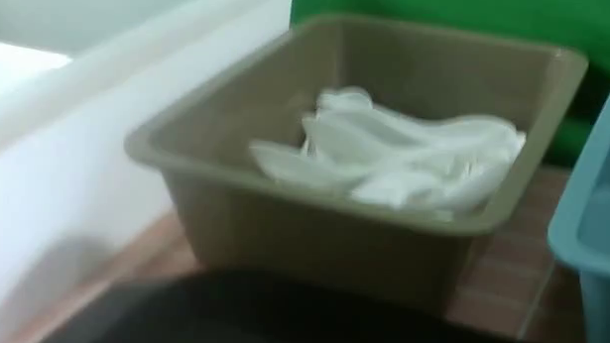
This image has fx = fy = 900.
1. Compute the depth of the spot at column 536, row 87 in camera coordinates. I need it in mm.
About 685mm
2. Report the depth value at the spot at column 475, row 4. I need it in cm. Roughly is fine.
About 70cm
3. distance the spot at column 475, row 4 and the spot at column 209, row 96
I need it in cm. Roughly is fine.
About 23cm
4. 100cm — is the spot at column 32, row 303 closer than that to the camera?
Yep
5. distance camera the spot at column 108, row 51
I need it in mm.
About 521mm
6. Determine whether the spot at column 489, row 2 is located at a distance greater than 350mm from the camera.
Yep
